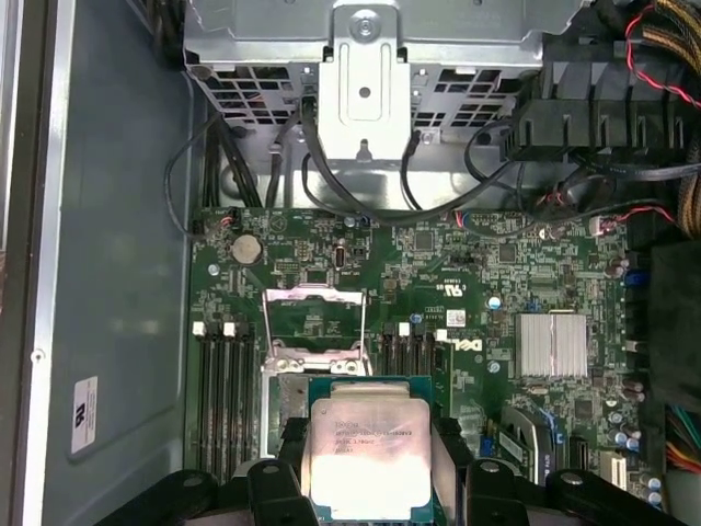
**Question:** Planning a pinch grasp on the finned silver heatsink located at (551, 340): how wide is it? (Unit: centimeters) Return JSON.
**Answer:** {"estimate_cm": 4.7}

